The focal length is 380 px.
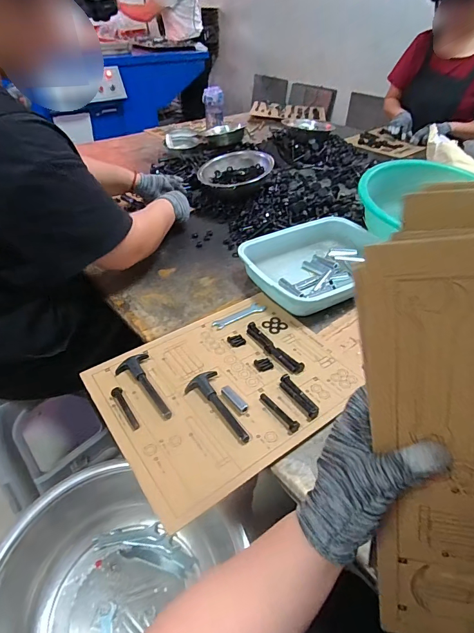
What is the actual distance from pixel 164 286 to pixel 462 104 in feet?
6.37

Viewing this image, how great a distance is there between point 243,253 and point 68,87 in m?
0.45

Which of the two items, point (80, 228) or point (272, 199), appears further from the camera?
point (272, 199)

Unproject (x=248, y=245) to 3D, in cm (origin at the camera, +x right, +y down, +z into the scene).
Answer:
(2.6, -15.6, 82.9)

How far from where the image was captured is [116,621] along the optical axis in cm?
53.9

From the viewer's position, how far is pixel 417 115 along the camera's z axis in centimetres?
201.1

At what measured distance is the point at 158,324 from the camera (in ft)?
2.36

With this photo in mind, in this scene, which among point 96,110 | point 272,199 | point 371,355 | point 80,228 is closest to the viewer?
point 371,355

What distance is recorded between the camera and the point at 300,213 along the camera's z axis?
3.478ft

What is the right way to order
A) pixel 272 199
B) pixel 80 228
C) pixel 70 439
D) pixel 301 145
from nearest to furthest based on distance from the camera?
1. pixel 80 228
2. pixel 272 199
3. pixel 70 439
4. pixel 301 145

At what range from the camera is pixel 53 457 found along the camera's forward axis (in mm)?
1261

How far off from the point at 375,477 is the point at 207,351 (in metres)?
0.43

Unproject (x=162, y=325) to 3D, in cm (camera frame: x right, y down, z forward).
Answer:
(-14.1, 1.8, 71.6)

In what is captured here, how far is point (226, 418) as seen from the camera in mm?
547

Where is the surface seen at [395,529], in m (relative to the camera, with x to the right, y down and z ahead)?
(0.127, 0.171, 0.304)

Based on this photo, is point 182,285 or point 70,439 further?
point 70,439

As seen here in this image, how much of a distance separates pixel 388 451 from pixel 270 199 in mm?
930

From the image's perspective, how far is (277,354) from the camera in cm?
63.8

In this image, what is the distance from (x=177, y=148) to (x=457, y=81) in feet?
4.72

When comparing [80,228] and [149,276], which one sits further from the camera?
[149,276]

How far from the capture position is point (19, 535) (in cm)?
53.7

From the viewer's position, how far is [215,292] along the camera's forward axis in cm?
79.7

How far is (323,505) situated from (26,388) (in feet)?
2.70
